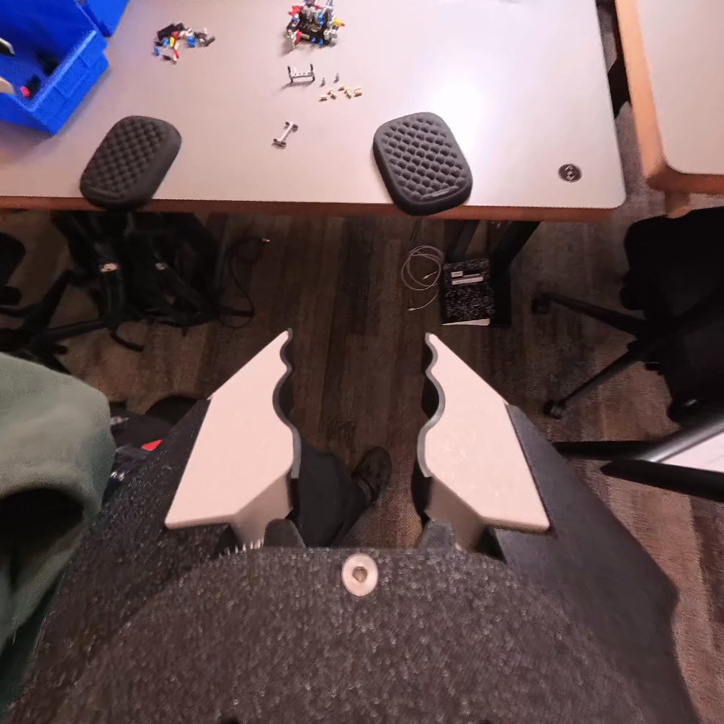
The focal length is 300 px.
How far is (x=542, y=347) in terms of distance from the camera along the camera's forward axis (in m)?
1.14

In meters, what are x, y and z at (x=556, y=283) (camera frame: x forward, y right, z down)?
(1.194, 0.764, -0.310)

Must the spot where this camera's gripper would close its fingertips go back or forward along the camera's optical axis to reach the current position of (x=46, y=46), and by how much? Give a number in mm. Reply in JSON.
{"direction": "forward", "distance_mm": 448}

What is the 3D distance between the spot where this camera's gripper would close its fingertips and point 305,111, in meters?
0.58

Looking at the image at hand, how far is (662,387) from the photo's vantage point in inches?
42.47

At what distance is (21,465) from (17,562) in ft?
0.17

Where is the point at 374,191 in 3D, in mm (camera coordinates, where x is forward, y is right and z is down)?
(481, 19, -270)

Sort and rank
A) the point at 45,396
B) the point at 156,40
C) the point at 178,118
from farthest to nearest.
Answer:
the point at 156,40 > the point at 178,118 > the point at 45,396

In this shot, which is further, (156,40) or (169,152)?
(156,40)

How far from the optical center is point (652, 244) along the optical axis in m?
0.72

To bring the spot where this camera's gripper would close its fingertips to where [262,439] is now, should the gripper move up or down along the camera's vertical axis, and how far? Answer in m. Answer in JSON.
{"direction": "down", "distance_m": 0.034}

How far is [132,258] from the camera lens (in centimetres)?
107.1

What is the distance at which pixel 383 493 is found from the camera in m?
1.04

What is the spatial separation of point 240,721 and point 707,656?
1560 millimetres

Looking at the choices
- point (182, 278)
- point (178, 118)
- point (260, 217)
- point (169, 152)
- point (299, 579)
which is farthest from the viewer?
point (260, 217)

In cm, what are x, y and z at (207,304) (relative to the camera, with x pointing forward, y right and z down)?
(121.3, -61.7, -23.0)

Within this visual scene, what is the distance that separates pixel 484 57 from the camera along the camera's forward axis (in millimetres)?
538

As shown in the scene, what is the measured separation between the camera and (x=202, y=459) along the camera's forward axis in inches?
2.88

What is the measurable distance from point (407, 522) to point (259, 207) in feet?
3.26

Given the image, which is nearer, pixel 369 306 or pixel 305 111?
pixel 305 111

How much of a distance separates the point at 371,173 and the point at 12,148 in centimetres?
65.4

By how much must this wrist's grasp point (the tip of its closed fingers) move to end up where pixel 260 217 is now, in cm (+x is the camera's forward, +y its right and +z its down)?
(119.6, -45.1, -62.9)

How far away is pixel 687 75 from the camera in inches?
16.63

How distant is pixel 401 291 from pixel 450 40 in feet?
2.41

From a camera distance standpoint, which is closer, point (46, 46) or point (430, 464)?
point (430, 464)

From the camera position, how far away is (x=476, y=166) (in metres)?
0.48

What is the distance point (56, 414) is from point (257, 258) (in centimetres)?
125.8
